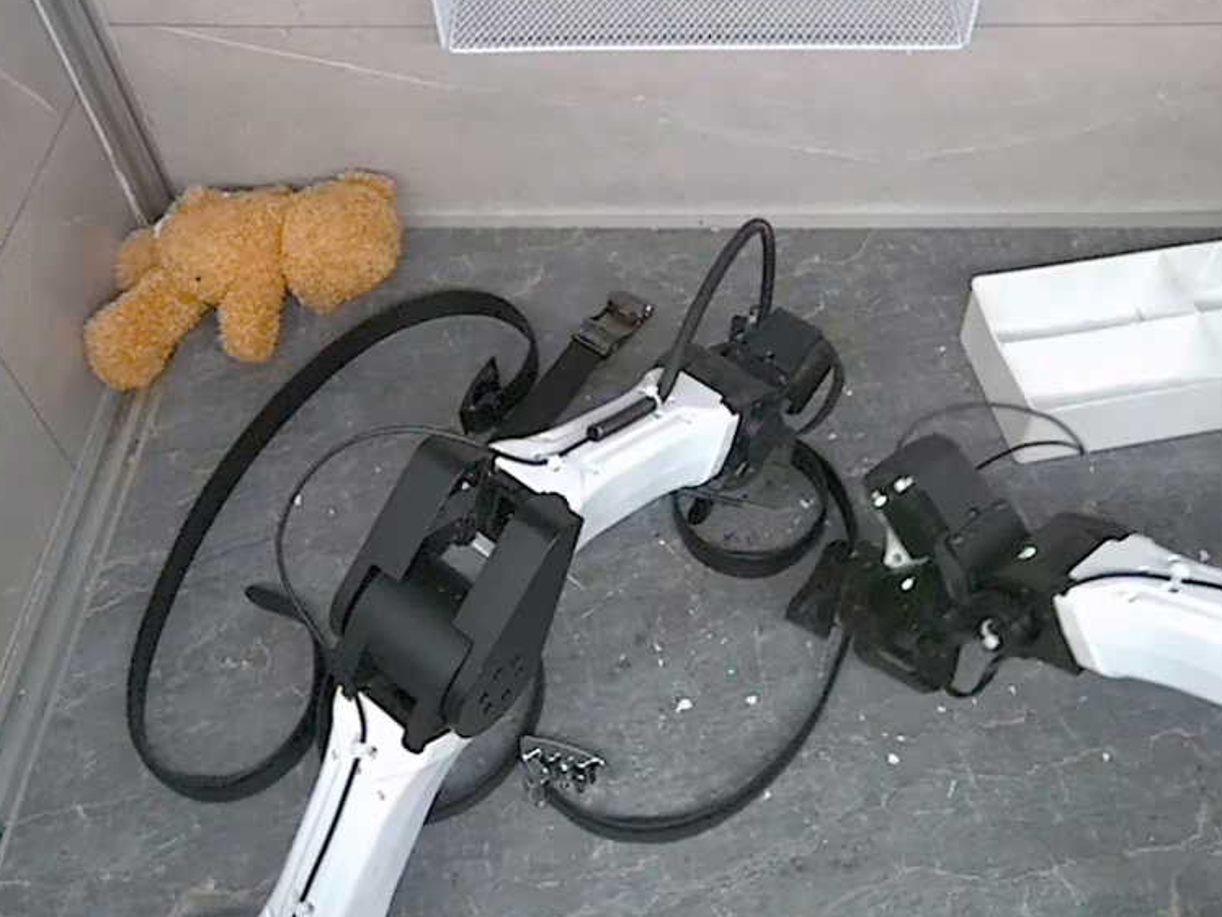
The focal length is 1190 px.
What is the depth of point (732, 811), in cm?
85.1
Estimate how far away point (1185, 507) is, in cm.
102.3
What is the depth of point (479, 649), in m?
0.563
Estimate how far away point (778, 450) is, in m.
0.934
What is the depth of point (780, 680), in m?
0.923
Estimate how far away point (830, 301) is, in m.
1.171
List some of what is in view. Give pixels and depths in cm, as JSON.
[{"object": "brown teddy bear", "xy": [321, 242], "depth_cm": 108.1}, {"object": "black belt with dark buckle", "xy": [515, 399], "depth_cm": 107.3}]
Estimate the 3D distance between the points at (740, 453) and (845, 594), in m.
0.129
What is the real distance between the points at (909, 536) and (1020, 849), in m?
0.286
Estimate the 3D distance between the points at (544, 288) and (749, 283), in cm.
20.4
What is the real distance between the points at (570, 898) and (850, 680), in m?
0.255
